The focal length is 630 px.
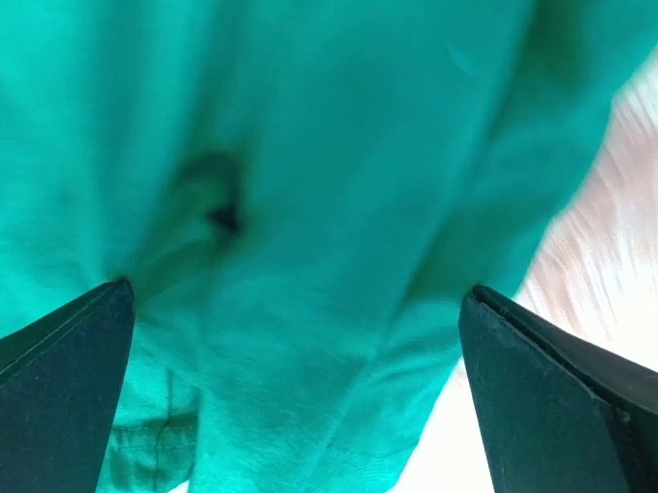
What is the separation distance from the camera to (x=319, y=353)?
0.540 ft

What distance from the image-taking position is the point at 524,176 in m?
0.150

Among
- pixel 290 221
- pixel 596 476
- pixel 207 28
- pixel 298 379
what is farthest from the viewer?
pixel 298 379

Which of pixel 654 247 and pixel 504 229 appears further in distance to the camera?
pixel 654 247

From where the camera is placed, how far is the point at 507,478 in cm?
11.9

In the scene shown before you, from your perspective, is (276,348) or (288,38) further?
(276,348)

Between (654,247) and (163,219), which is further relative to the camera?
(654,247)

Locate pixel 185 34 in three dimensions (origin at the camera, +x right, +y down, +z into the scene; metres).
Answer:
(-0.028, -0.042, 0.120)

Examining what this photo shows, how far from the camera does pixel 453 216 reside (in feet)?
0.497

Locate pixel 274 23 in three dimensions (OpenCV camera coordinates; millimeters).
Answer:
(-11, -44, 121)

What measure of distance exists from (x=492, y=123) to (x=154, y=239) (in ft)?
0.269

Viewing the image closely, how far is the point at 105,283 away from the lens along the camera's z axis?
0.152 m

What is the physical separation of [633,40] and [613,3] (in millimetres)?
11

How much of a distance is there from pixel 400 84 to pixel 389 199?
2.7cm

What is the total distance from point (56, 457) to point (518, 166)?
0.374ft

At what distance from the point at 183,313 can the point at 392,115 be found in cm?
7.0

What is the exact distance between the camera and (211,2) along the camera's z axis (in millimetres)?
117

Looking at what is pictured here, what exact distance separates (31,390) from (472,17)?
104mm

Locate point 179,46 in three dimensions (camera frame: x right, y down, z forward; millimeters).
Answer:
(-30, -40, 121)

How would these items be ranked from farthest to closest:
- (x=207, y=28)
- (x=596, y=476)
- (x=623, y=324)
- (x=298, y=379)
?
(x=623, y=324) → (x=298, y=379) → (x=207, y=28) → (x=596, y=476)

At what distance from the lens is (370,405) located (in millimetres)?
182

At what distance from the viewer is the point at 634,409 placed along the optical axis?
0.078 m

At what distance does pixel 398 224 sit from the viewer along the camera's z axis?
0.484 ft
